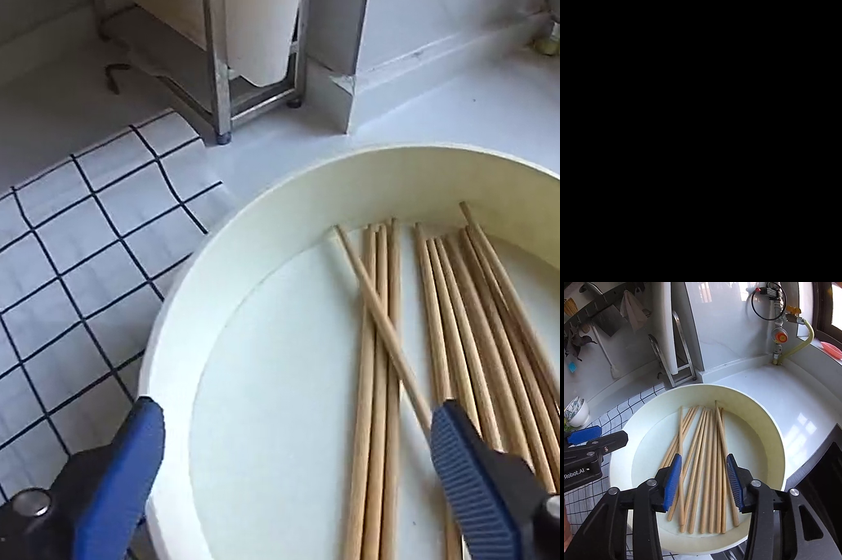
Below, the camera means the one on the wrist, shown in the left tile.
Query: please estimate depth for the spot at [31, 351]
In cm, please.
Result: 27.2 cm
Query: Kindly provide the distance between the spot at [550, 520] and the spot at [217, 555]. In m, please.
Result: 0.173 m
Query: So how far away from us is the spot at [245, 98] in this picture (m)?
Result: 0.349 m
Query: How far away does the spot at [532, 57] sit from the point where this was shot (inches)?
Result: 18.0 in
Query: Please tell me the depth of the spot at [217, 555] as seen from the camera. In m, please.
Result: 0.200 m
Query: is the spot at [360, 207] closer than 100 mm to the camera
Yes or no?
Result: No
